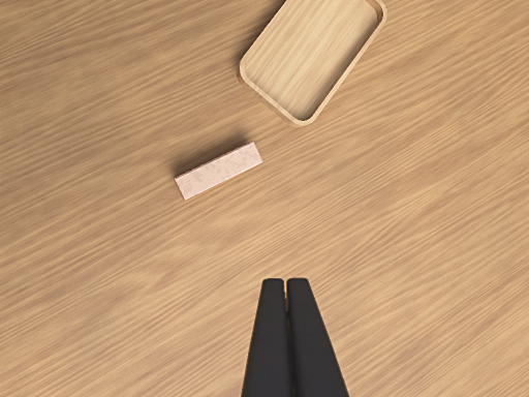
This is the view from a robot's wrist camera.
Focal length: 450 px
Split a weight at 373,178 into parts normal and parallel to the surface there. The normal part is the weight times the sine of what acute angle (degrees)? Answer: approximately 90°
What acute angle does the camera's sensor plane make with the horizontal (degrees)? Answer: approximately 15°
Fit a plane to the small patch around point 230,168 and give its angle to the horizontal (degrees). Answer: approximately 0°
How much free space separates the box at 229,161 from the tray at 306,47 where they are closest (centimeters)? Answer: approximately 2.6 cm
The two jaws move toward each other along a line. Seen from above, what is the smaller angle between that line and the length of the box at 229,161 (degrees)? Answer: approximately 25°
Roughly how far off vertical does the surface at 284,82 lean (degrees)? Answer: approximately 90°
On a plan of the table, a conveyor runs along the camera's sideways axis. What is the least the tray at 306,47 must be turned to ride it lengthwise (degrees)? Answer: approximately 53°
